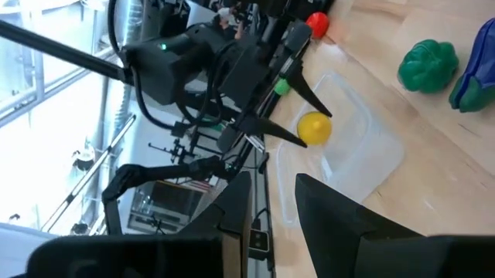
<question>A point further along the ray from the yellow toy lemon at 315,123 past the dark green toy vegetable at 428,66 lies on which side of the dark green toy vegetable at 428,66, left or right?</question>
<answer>Right.</answer>
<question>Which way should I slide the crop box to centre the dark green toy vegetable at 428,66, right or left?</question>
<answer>Right.</answer>
